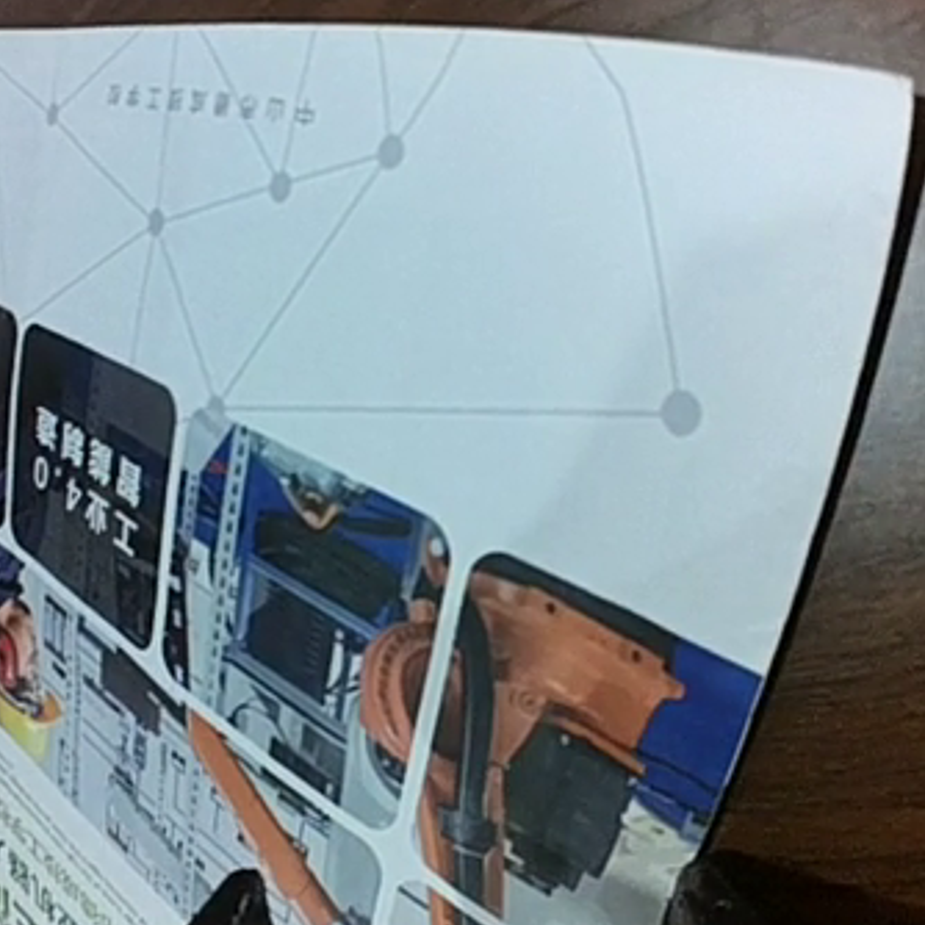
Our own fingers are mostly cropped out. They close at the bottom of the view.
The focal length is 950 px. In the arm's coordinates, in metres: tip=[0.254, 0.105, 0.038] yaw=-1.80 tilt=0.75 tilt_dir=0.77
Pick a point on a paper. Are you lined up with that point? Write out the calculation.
Paper: at (400, 264)
Where the gripper would land if lowered straight down: (547, 858)
Gap right in the picture ≈ -0.020 m
Gap up in the picture ≈ 0.071 m
Picture right, in the arm's axes = (cos(yaw), sin(yaw)) = (cos(-1.80), sin(-1.80)) = (-0.227, -0.974)
Picture up, in the arm's axes = (-sin(yaw), cos(yaw)) = (0.974, -0.227)
Move = gap right × picture right + gap up × picture up = -0.020 × (-0.227, -0.974) + 0.071 × (0.974, -0.227) = (0.074, 0.003) m
New position = tip + move = (0.254, 0.105) + (0.074, 0.003) = (0.328, 0.108) m
Length of the move = √(0.074² + 0.003²) = 0.074 m
Lined up (within 0.02 m)? 0.074 ≥ 0.02, so no
